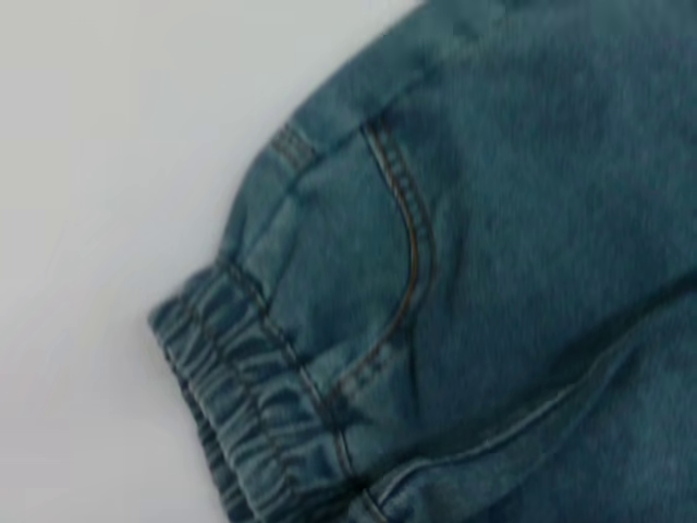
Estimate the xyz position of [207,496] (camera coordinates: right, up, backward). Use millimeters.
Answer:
(-54, -93, -269)

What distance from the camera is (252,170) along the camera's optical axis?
0.28 metres

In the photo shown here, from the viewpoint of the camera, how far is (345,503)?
24.9cm

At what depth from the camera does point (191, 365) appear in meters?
0.27

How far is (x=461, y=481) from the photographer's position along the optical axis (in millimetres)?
244

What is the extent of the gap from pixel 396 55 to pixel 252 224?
3.74 inches

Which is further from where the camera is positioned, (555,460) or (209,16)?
(209,16)

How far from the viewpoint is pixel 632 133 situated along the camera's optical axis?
0.865 ft

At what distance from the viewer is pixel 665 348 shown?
0.24 meters

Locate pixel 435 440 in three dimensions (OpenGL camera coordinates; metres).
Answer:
(0.036, -0.067, -0.253)

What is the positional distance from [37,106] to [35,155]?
2.4cm

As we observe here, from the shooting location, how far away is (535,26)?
27.7 cm

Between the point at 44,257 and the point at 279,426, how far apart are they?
13.1cm

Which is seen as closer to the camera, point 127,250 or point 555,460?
point 555,460

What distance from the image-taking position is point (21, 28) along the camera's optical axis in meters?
0.32

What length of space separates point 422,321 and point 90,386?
142mm
